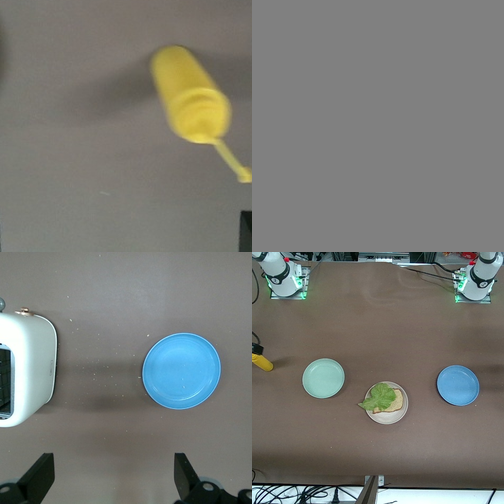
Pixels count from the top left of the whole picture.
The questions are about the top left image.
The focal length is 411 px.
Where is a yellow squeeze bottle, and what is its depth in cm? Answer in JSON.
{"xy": [191, 95], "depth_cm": 33.1}
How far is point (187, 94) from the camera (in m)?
0.333
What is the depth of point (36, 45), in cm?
43.6
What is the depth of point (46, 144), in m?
0.478
